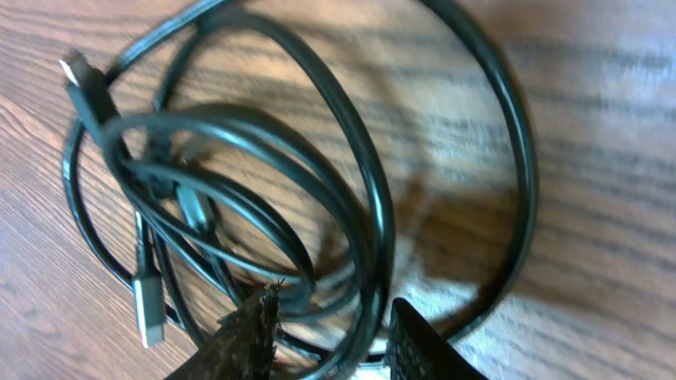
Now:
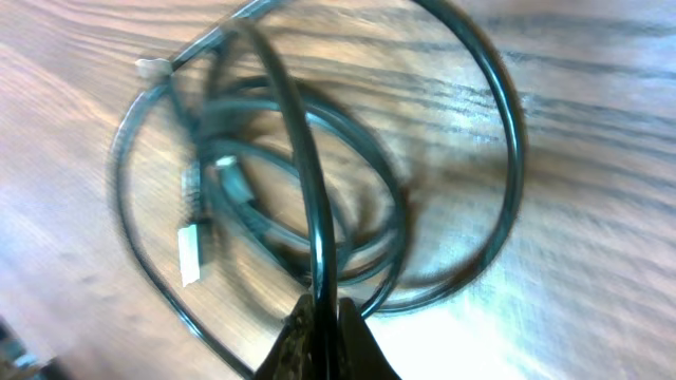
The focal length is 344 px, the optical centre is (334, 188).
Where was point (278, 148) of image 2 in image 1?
[231, 178]
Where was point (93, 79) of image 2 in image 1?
[29, 94]
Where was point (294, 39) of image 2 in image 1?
[245, 56]
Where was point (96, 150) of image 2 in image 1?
[34, 172]
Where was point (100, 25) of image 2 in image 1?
[35, 34]
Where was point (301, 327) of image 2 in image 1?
on the gripper
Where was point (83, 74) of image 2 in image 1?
[18, 87]
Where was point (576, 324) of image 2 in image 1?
out of view
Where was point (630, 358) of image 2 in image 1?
out of view
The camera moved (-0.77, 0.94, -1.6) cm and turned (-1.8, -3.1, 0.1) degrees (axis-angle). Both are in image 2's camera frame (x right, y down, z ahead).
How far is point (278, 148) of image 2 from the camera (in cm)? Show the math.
Same point in image 1: (231, 178)
Lens distortion: small
Without the rotation = (231, 178) rotated by (1.8, 3.1, -0.1) degrees = (251, 168)
Shift in x = 251 − 278 = -27 px
Pixels from centre = 251 − 334 = -83 px
Depth = (focal length × move right − pixels from centre × move ahead) ÷ shift = (344 × (-0.77) − (-83) × (-1.6)) ÷ (-27) = (-264.88 − 132.8) ÷ (-27) = -397.68 ÷ (-27) = 14.7 cm
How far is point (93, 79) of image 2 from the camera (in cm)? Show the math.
Same point in image 1: (29, 94)
Lens distortion: small
Without the rotation = (29, 94) rotated by (1.8, 3.1, -0.1) degrees = (58, 87)
Shift in x = 58 − 93 = -35 px
Pixels from centre = 58 − 334 = -276 px
Depth = (focal length × move right − pixels from centre × move ahead) ÷ shift = (344 × (-0.77) − (-276) × (-1.6)) ÷ (-35) = (-264.88 − 441.6) ÷ (-35) = -706.48 ÷ (-35) = 20.2 cm
